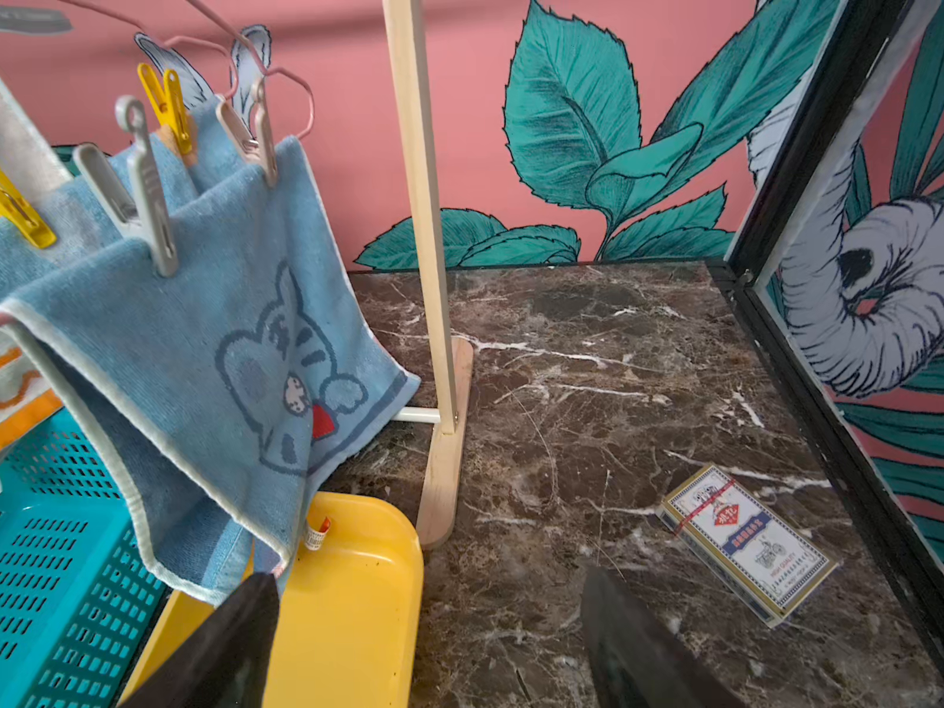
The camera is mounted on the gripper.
Q1. Would it be wrong to say the part of the basket at (9,606) is in the right half of the picture? Answer in JSON.
A1. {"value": "yes"}

Q2. To make the centring error on the small printed box at (768,564) worse, should the camera be rotated right or left? Answer in JSON.
A2. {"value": "left"}

